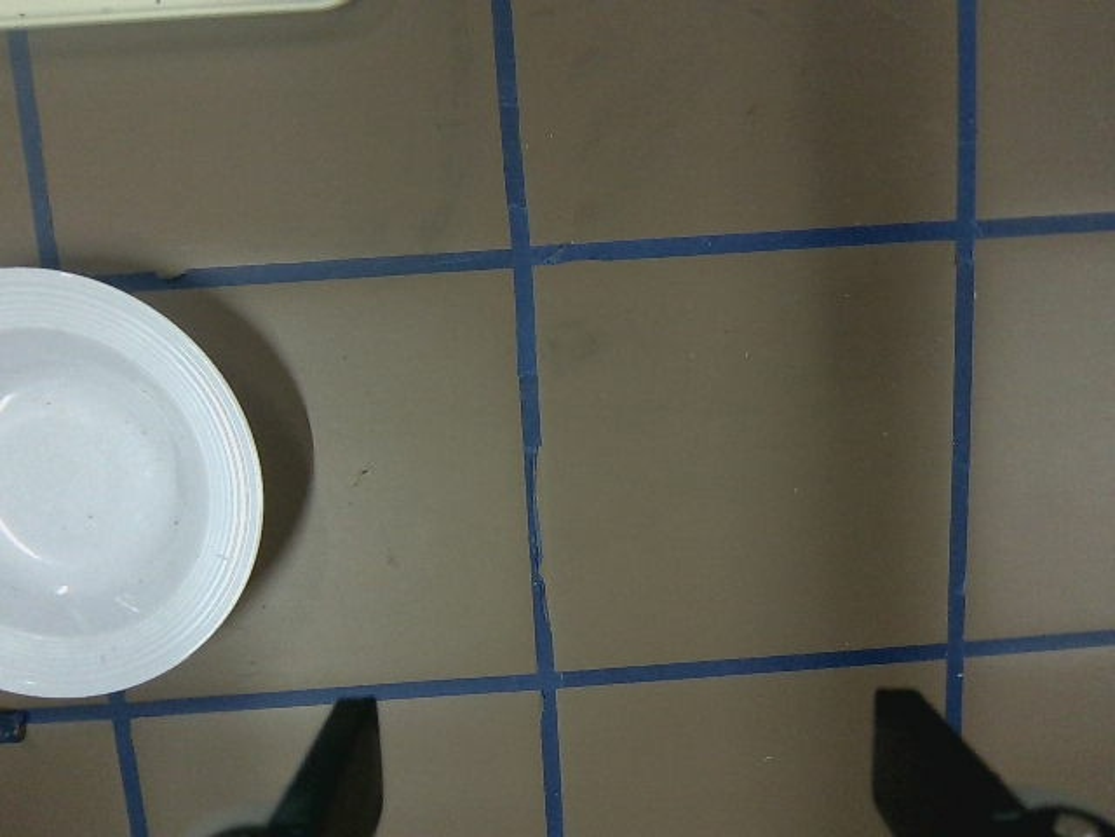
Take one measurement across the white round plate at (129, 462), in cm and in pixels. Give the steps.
True size ≈ 20.4 cm
Edges: (131, 297), (131, 686)
Size in pixels = 686 - 297 = 389 px
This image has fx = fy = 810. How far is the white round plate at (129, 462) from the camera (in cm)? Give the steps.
Distance from the camera = focal length * true size / size in pixels = 810 * 20.4 / 389 = 42.5 cm
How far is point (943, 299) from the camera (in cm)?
44.1
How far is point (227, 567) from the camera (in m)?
0.418
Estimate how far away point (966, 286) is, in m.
0.440
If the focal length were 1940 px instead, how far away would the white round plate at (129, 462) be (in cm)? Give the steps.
Distance from the camera = focal length * true size / size in pixels = 1940 * 20.4 / 389 = 101.7 cm
